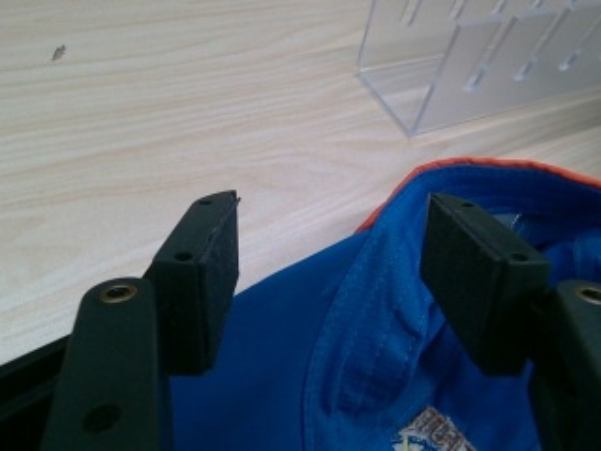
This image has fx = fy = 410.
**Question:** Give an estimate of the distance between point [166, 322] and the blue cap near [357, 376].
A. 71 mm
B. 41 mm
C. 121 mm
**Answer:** A.

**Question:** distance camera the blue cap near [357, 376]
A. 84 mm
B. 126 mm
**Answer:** B.

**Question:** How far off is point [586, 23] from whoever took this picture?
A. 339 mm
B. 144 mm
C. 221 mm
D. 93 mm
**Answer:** C.

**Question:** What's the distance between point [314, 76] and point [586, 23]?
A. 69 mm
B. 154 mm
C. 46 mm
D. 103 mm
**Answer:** B.

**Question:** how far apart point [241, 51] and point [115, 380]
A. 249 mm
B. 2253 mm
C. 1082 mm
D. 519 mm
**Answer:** A.

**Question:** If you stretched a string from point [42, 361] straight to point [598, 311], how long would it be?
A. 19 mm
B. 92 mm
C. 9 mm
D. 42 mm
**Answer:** B.

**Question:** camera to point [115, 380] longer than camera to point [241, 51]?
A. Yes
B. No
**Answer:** B.

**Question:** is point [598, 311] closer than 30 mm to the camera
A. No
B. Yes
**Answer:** A.

